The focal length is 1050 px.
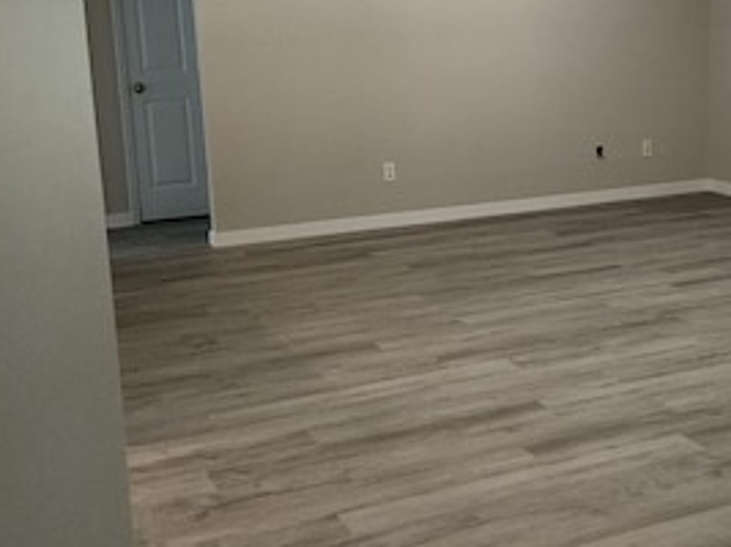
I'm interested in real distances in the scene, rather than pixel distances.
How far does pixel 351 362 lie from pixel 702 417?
1.43m

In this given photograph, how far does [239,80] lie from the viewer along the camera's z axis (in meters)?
6.42

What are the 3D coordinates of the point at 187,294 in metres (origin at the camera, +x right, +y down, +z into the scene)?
(-0.88, 0.10, 5.48)

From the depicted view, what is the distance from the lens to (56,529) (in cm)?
159

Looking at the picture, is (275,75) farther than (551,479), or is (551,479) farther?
(275,75)

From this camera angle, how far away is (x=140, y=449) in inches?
137

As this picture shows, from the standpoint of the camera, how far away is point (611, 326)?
14.6 ft

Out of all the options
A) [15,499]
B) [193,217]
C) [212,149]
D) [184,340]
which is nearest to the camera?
[15,499]

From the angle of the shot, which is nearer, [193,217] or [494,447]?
[494,447]

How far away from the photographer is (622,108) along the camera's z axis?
733cm

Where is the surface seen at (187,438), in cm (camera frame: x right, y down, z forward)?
(-56, 53, 355)

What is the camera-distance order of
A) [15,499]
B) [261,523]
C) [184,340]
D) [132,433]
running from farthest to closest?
[184,340] > [132,433] > [261,523] > [15,499]

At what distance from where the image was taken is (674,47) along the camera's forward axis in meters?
7.36

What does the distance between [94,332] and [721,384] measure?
266 centimetres

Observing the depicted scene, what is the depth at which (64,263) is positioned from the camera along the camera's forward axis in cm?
156

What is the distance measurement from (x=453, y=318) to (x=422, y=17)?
106 inches

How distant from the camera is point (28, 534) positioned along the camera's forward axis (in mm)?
1545

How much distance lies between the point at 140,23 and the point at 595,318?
416cm

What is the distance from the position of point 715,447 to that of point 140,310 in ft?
9.78

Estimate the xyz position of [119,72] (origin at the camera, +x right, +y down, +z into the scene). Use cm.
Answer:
(-163, -136, 729)

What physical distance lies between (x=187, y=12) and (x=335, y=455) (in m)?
4.84

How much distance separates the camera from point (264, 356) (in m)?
4.37

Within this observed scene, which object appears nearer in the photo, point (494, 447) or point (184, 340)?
point (494, 447)
